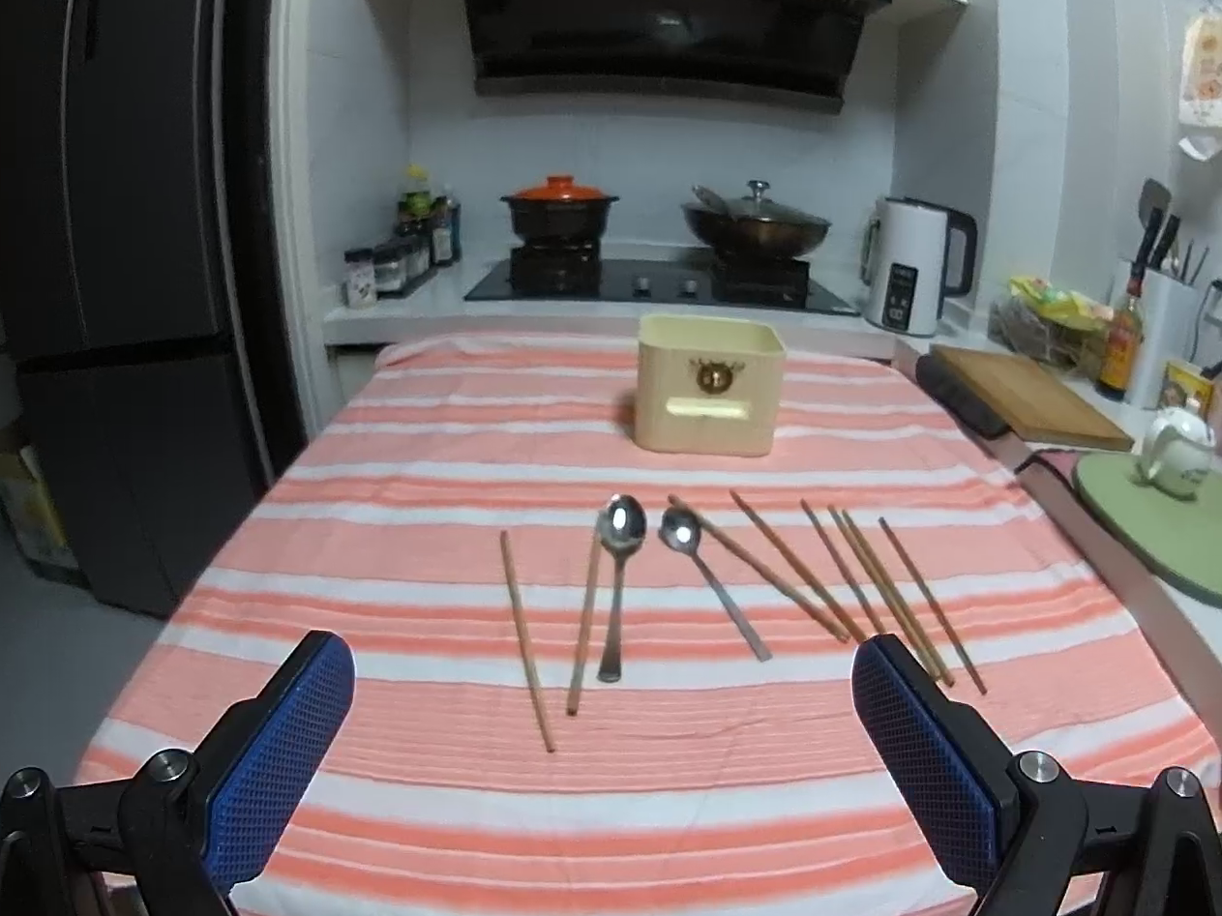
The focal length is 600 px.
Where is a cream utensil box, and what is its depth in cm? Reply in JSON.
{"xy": [709, 397], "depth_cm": 58.7}
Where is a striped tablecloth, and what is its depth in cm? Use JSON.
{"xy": [606, 796], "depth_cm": 28.4}
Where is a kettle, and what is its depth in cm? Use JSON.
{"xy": [912, 279], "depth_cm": 83.4}
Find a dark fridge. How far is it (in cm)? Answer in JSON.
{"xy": [112, 293], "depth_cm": 80.3}
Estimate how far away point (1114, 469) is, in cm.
46.4
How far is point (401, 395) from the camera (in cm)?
74.4
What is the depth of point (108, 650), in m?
1.110
